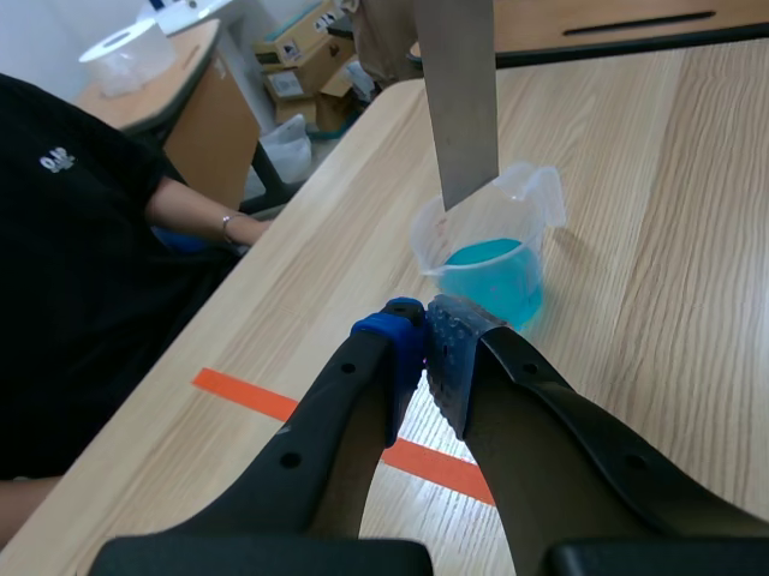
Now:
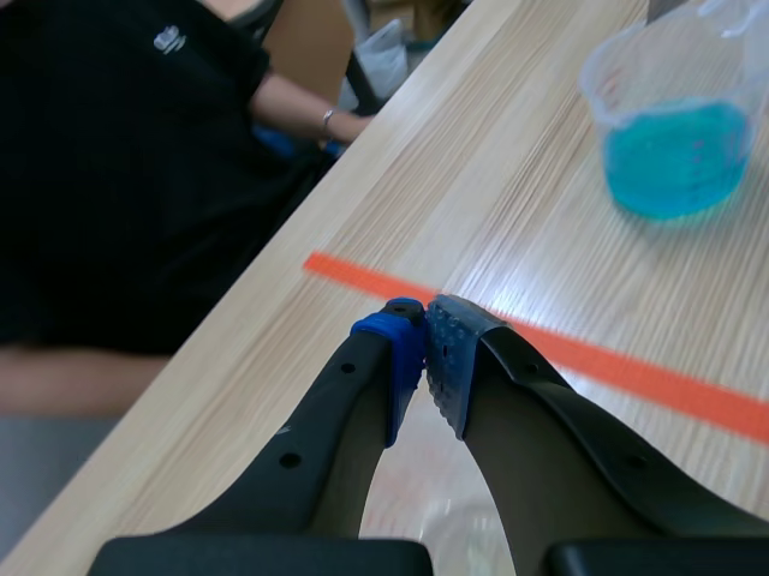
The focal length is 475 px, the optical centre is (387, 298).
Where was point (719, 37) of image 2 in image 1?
[509, 199]
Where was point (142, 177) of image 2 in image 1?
[29, 294]
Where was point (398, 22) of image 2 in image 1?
[302, 116]
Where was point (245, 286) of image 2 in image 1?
[135, 404]
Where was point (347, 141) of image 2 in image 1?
[247, 242]
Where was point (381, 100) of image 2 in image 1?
[288, 186]
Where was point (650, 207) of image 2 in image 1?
hidden
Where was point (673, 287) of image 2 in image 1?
hidden
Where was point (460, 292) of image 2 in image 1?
hidden
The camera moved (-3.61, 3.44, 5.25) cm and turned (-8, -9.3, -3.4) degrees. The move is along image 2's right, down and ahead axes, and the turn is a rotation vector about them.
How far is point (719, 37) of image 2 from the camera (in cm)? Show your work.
Same point in image 1: (509, 199)
Lens distortion: small
Corrected for the turn = (509, 199) rotated by (8, 9.3, 3.4) degrees = (611, 130)
Shift in x = 611 − 719 = -108 px
Pixels from centre = 611 − 387 = 224 px
Depth = (focal length × move right − pixels from centre × move ahead) / shift = (475 × (-3.61) − 224 × 5.25) / (-108) = (-1714.75 − 1176) / (-108) = -2890.75 / (-108) = 26.8 cm
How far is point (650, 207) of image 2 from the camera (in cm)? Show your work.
Same point in image 1: hidden, so can't triangulate
Depth by eye ≈ 27.9 cm
